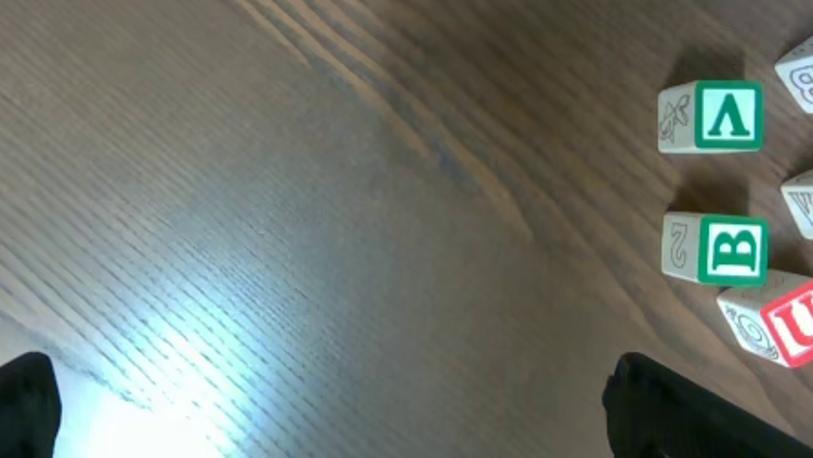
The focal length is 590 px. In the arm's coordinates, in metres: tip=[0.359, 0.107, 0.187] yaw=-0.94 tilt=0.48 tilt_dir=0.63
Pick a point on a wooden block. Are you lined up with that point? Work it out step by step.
Wooden block: at (782, 316)
Spot straight below the gripper: (324, 259)
Gap right in the picture ≈ 0.201 m
Gap up in the picture ≈ -0.019 m
Picture right, in the arm's axes = (cos(yaw), sin(yaw)) = (cos(-0.94), sin(-0.94)) = (0.590, -0.808)
Picture up, in the arm's axes = (-sin(yaw), cos(yaw)) = (0.808, 0.590)
Move = gap right × picture right + gap up × picture up = 0.201 × (0.590, -0.808) + (-0.019) × (0.808, 0.590) = (0.103, -0.174) m
New position = tip + move = (0.359, 0.107) + (0.103, -0.174) = (0.462, -0.067) m
Length of the move = √(0.103² + (-0.174)²) = 0.202 m
Lined up (within 0.02 m)? 0.202 ≥ 0.02, so no
